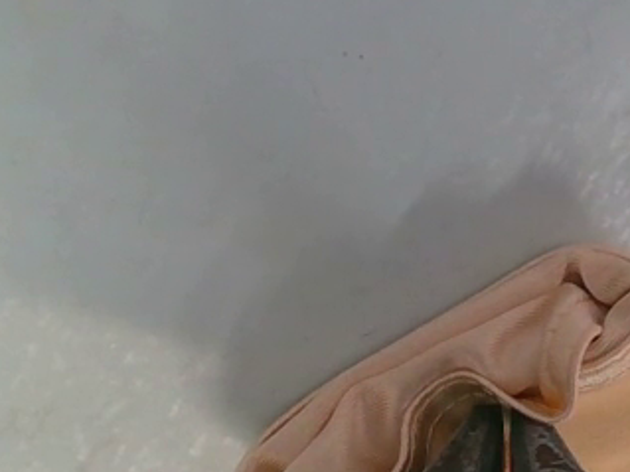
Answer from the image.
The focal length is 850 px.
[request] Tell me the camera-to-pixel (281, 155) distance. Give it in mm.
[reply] Approx. 114 millimetres.
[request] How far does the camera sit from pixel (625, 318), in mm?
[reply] Approx. 131 millimetres.
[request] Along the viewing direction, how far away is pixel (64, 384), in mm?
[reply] Approx. 125 millimetres.
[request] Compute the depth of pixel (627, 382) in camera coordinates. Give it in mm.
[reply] Approx. 142 millimetres.
